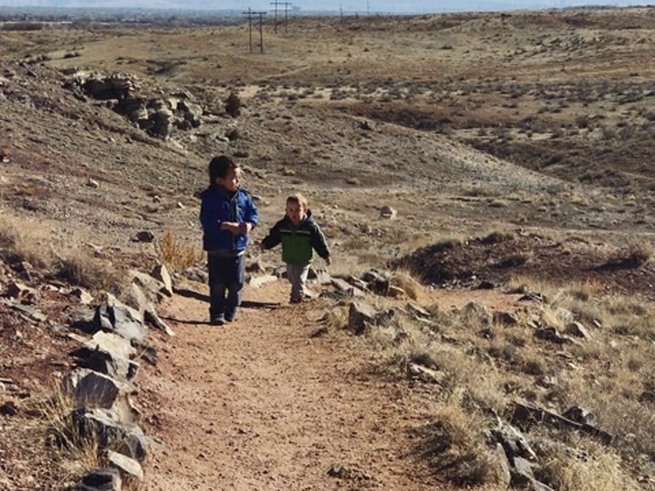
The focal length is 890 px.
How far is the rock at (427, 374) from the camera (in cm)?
809.4
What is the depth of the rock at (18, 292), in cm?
859.4
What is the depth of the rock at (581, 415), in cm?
791.4
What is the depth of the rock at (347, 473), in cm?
597.3
